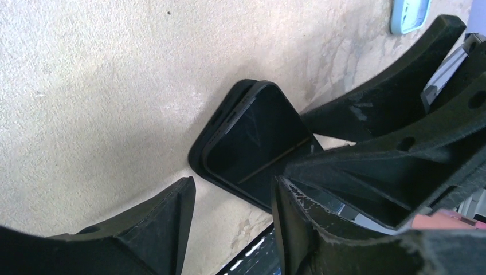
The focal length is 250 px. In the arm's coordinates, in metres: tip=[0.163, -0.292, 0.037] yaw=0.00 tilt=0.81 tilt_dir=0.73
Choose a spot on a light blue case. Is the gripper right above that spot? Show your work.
Light blue case: at (407, 20)
Spot straight below the gripper: (216, 169)
Gap right in the image: about 0.272 m
Gap up in the image: about 0.114 m
Image right, in the arm's axes = (cos(yaw), sin(yaw)) = (cos(0.00), sin(0.00)) = (1.000, 0.000)
Image up, in the arm's axes = (-sin(yaw), cos(yaw)) = (0.000, 1.000)
Move = gap right * image right + gap up * image up = 0.272 * (1.000, 0.000) + 0.114 * (0.000, 1.000) = (0.272, 0.114) m
Target = tip + move = (0.163, -0.292) + (0.272, 0.114) = (0.435, -0.178) m
Length of the move = sqrt(0.272^2 + 0.114^2) = 0.295 m
Lined up (within 0.02 m)? 0.295 >= 0.02, so no
